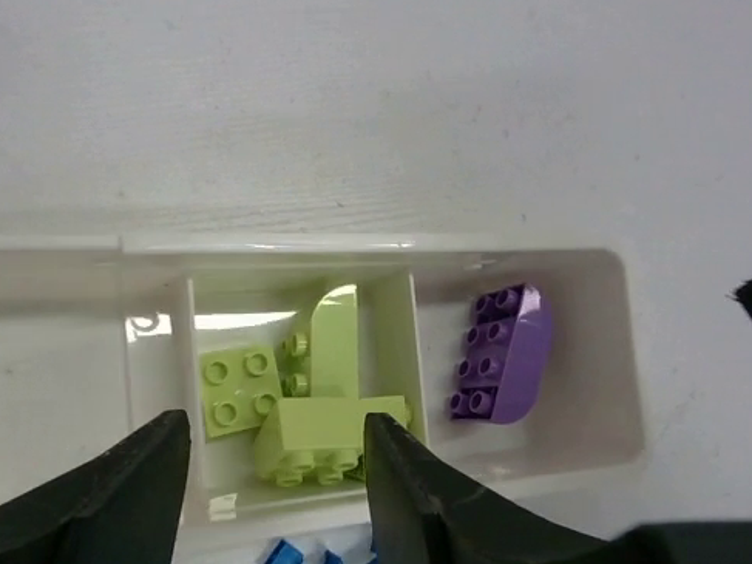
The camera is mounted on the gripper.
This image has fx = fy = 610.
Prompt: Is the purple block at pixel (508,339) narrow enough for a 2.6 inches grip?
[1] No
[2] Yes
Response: 2

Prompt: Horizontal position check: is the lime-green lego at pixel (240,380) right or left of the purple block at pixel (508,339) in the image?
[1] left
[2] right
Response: 1

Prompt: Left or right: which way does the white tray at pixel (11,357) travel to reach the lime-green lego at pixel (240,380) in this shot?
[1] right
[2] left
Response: 1

